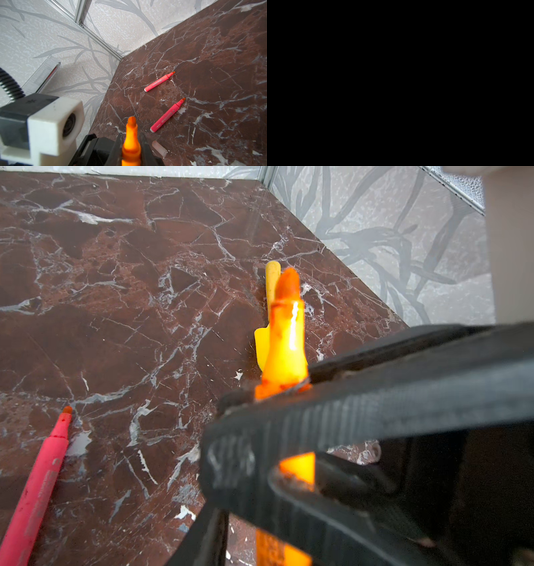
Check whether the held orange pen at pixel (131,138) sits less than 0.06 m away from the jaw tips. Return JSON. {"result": true}
